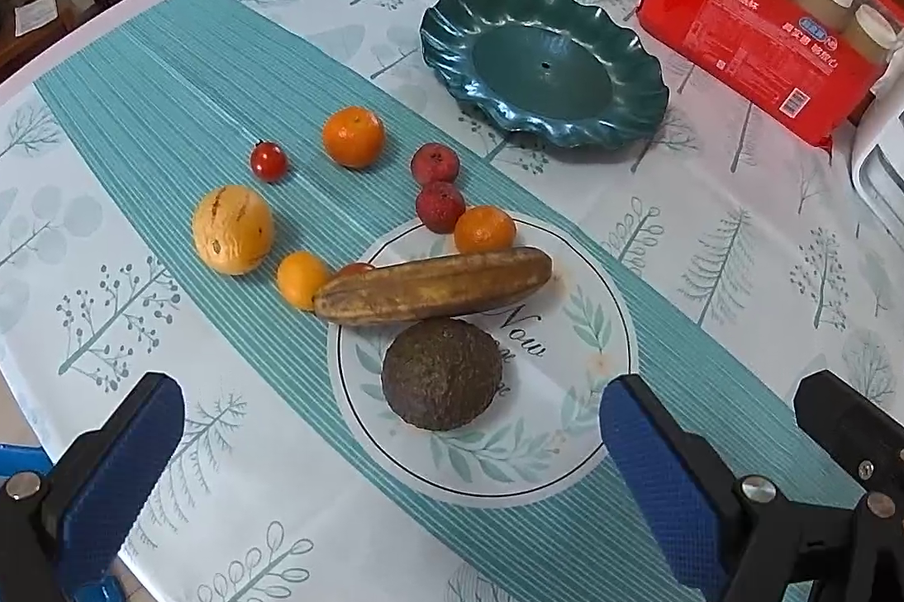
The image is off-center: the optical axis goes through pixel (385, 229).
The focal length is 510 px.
Give the 3D coordinates of the dark avocado relative to the camera origin, in centimeters, with the axis convention x forward, y left, z up.
=> (23.9, -2.7, -6.7)
Taking the camera as the origin, where is the brown banana? Express it as x, y, z in centimeters along x forward, y left, z up.
=> (26.4, -2.6, -2.6)
